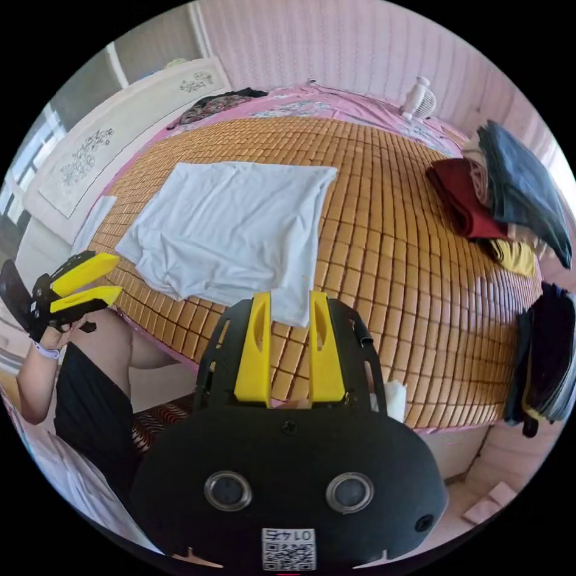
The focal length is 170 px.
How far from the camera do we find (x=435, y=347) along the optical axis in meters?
0.193

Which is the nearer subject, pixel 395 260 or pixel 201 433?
pixel 201 433

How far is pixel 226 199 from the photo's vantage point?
330mm

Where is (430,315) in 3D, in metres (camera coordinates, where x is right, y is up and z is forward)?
(0.222, -0.041, 0.210)

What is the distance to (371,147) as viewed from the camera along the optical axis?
1.222ft

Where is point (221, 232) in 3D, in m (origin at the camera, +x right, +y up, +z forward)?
(-0.124, 0.103, 0.296)

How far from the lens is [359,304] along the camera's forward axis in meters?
0.229

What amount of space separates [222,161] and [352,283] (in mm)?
486

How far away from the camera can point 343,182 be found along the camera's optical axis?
0.320 m

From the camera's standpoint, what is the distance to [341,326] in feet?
0.279

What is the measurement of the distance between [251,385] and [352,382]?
0.134ft

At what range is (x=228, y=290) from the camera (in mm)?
255

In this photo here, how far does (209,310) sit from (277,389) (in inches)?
6.04

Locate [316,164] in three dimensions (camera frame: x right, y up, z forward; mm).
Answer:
(69, 303, 354)

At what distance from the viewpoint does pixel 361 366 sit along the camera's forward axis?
0.066 metres

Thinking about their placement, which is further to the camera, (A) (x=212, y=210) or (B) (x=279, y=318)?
(A) (x=212, y=210)

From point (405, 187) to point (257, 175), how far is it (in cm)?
35.1

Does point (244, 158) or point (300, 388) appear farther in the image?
point (244, 158)

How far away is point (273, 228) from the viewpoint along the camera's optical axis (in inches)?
11.17

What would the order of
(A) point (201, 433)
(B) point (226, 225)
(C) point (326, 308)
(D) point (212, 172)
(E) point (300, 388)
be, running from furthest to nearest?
(D) point (212, 172) → (B) point (226, 225) → (E) point (300, 388) → (C) point (326, 308) → (A) point (201, 433)

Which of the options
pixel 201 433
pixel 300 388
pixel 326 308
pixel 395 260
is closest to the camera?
pixel 201 433

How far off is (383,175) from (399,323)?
34.7 cm

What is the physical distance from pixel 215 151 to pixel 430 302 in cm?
69.6
